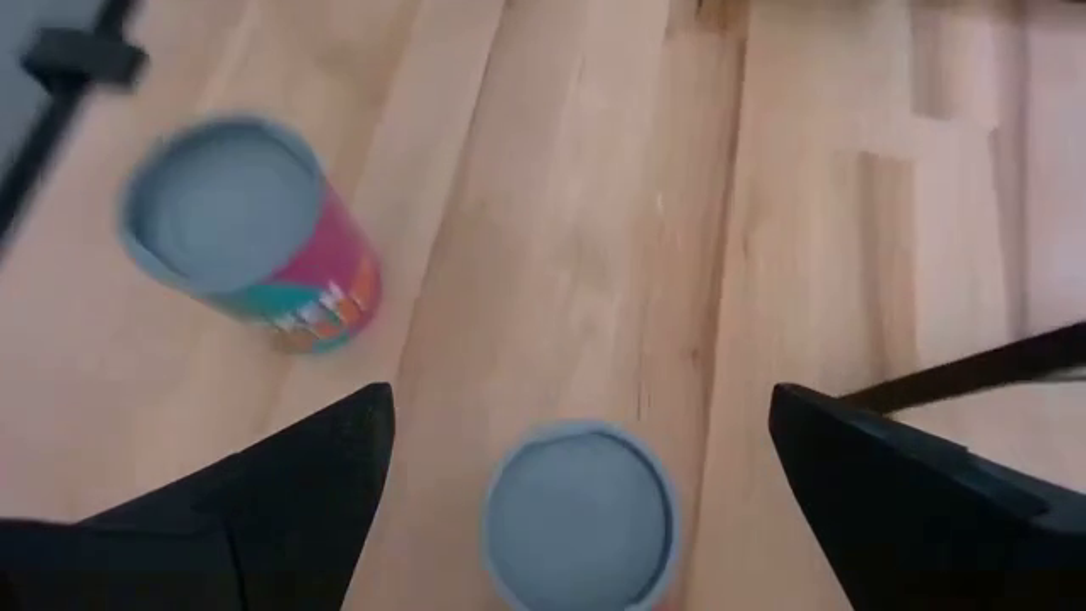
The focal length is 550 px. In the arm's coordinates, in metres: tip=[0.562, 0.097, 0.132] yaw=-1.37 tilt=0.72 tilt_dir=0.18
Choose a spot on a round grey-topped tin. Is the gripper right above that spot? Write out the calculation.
Round grey-topped tin: pixel (582, 506)
Where the gripper would land: (566, 449)
Gap right in the picture ≈ 0.005 m
Gap up in the picture ≈ -0.018 m
Picture right, in the arm's axes = (cos(yaw), sin(yaw)) = (cos(-1.37), sin(-1.37)) = (0.199, -0.980)
Picture up, in the arm's axes = (-sin(yaw), cos(yaw)) = (0.980, 0.199)
Move = gap right × picture right + gap up × picture up = 0.005 × (0.199, -0.980) + (-0.018) × (0.980, 0.199) = (-0.017, -0.008) m
New position = tip + move = (0.562, 0.097) + (-0.017, -0.008) = (0.545, 0.089) m
Length of the move = √((-0.017)² + (-0.008)²) = 0.019 m
Lined up (within 0.02 m)? 0.019 < 0.02, so yes
